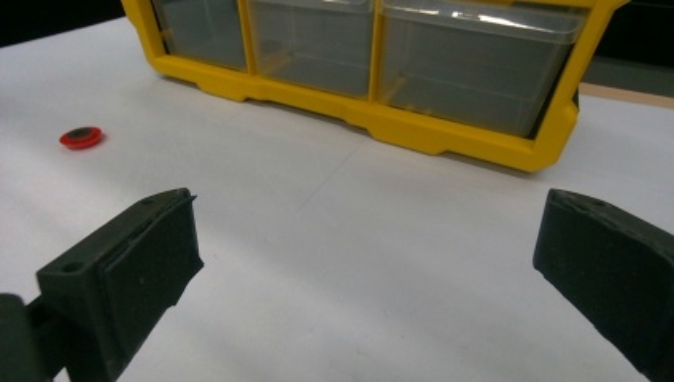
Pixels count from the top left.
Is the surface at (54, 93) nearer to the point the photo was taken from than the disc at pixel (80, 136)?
no
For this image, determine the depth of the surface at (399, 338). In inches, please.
Around 6.1 in.
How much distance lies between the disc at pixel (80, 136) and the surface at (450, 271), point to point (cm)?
Just about 29.2 cm.
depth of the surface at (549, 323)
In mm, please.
Around 161 mm.
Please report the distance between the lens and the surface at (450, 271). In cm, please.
Its depth is about 18.4 cm.
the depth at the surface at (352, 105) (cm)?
About 27.6 cm.
